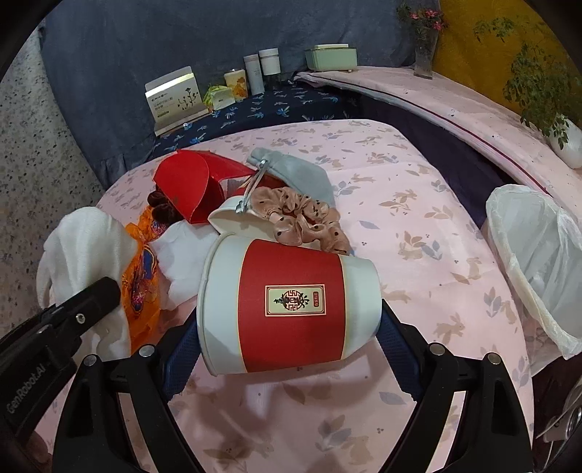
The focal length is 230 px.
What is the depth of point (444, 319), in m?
0.14
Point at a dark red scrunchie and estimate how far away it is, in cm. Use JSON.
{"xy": [160, 207], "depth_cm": 22.9}
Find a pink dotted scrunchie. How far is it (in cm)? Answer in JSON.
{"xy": [305, 218], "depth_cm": 17.1}
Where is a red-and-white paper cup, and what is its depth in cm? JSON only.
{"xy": [291, 298], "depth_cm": 10.0}
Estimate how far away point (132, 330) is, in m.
0.14
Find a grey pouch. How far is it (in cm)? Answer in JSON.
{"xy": [294, 174], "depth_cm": 19.3}
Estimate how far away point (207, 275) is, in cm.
10.4
